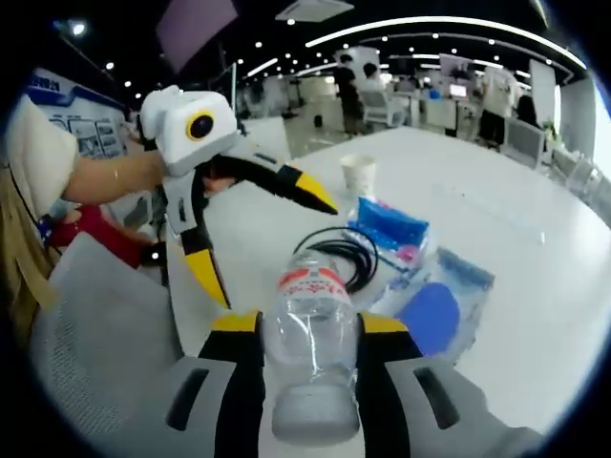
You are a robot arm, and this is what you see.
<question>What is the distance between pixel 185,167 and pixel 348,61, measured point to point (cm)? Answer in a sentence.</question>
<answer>The 3D distance between pixel 185,167 and pixel 348,61 comes to 351.4cm.</answer>
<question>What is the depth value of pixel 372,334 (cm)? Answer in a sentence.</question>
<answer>Seen from the camera, pixel 372,334 lies at a depth of 8.2cm.</answer>
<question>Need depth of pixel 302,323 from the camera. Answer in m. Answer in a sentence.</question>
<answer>Pixel 302,323 lies at roughly 0.085m from the camera.</answer>
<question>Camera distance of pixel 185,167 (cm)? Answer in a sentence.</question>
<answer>Seen from the camera, pixel 185,167 lies at a depth of 14.9cm.</answer>
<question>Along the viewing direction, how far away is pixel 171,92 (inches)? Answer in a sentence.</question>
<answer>From the viewpoint of this photo, pixel 171,92 is 4.6in away.</answer>
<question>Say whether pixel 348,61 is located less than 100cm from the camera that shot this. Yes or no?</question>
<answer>No</answer>
